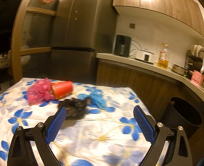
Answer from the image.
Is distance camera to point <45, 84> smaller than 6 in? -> nope
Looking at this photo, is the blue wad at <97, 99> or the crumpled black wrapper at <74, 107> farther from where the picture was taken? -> blue wad
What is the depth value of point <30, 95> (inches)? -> 8.7
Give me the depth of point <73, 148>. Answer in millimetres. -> 144
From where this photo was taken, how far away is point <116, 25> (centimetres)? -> 120.1
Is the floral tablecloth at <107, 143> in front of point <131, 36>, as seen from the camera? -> yep
